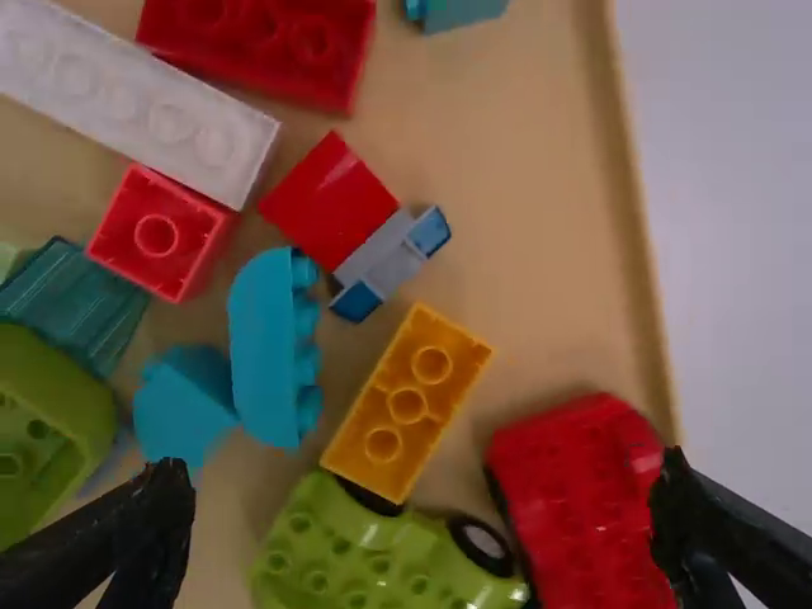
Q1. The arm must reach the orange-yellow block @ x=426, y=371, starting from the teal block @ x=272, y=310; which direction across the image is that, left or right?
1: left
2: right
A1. 2

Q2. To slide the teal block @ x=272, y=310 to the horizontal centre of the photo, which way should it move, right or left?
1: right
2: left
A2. 1

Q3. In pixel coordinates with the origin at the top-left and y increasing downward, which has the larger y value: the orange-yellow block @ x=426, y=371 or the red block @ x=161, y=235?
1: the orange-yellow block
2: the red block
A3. 1

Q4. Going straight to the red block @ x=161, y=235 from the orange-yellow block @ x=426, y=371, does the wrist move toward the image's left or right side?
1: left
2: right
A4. 1

